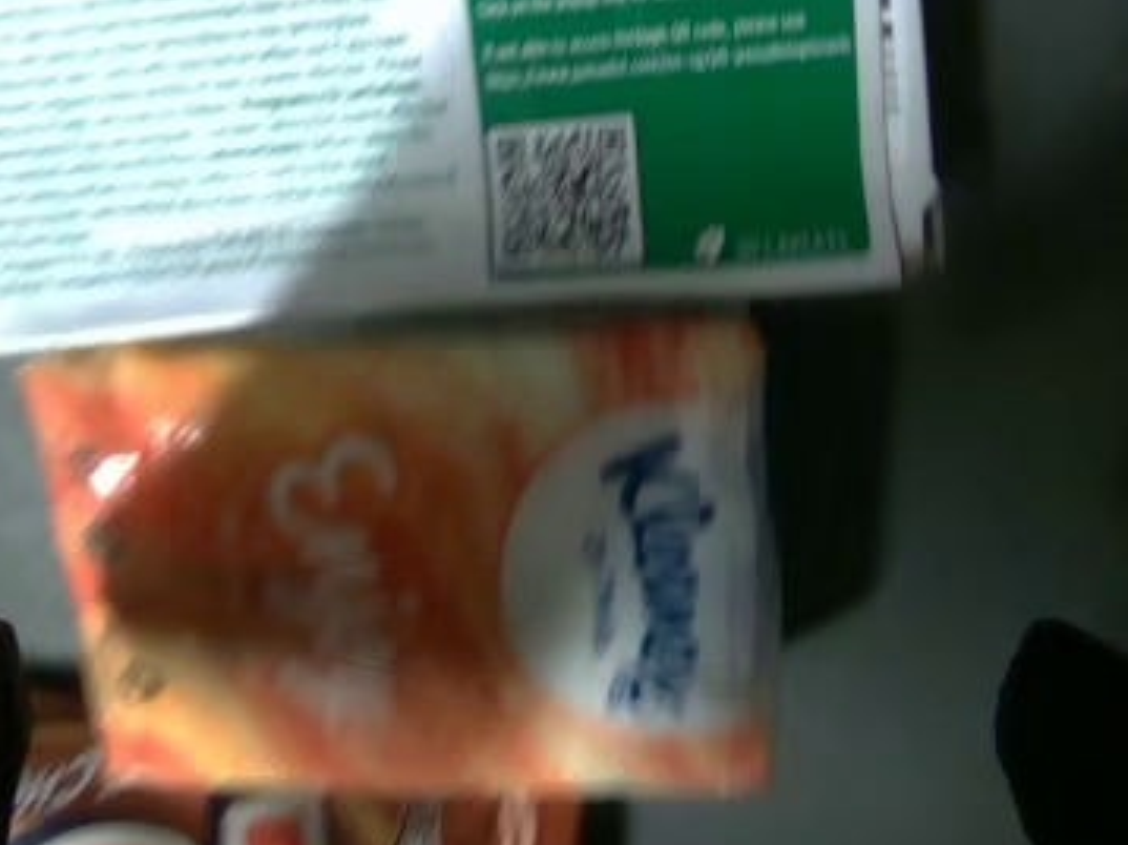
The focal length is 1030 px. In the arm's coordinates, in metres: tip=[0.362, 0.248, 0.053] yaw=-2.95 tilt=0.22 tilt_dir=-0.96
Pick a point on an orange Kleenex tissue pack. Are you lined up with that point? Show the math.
Orange Kleenex tissue pack: at (433, 547)
Where the gripper would land: (501, 641)
Gap right in the picture ≈ -0.007 m
Gap up in the picture ≈ 0.011 m
Picture right, in the arm's axes = (cos(yaw), sin(yaw)) = (cos(-2.95), sin(-2.95)) = (-0.982, -0.190)
Picture up, in the arm's axes = (-sin(yaw), cos(yaw)) = (0.190, -0.982)
Move = gap right × picture right + gap up × picture up = -0.007 × (-0.982, -0.190) + 0.011 × (0.190, -0.982) = (0.009, -0.009) m
Goal = tip + move = (0.362, 0.248) + (0.009, -0.009) = (0.371, 0.239) m
Length of the move = √(0.009² + (-0.009)²) = 0.013 m
Lined up (within 0.02 m)? 0.013 < 0.02, so yes
